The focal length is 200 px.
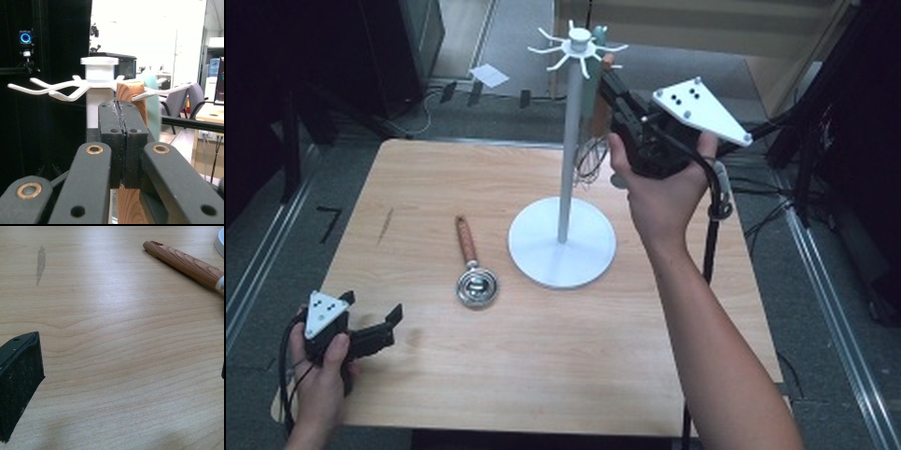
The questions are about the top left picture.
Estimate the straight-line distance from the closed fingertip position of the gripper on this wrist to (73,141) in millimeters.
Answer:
1386

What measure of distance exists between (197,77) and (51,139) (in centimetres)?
395.7

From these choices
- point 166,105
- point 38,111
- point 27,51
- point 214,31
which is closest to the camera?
point 27,51

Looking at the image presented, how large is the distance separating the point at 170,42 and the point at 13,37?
4.09 meters

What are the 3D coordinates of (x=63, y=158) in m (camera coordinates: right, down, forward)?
(-0.364, 0.349, 1.519)

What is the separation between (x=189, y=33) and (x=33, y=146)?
13.865ft

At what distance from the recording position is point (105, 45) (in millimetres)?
4558

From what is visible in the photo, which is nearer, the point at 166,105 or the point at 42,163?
the point at 42,163

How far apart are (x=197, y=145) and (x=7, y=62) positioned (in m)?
1.34

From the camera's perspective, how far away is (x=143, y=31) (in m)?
4.76

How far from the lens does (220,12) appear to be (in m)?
4.38

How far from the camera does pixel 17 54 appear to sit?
1221 mm

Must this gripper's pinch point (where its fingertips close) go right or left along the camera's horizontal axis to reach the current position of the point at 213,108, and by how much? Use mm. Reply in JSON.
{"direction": "right", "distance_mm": 786}

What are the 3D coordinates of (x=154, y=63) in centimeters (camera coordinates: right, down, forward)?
(100.4, -114.2, 485.7)

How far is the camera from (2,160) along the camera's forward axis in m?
1.22

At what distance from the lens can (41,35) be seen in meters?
1.25

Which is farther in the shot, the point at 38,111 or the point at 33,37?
the point at 38,111

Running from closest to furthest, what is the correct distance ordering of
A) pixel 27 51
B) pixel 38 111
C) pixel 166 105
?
pixel 27 51 → pixel 38 111 → pixel 166 105

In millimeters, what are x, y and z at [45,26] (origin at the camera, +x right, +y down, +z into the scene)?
(-427, -547, 1277)

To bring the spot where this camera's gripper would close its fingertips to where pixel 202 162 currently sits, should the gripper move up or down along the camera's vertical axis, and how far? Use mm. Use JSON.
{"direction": "down", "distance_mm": 348}

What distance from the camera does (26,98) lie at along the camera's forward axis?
1308 mm

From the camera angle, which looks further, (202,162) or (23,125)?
(202,162)

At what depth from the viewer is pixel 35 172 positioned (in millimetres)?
1456

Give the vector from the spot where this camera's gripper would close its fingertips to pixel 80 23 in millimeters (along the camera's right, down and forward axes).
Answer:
(-199, -555, 1138)

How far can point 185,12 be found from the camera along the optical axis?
438.2cm

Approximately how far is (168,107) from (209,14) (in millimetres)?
2681

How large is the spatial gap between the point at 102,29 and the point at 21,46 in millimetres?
3544
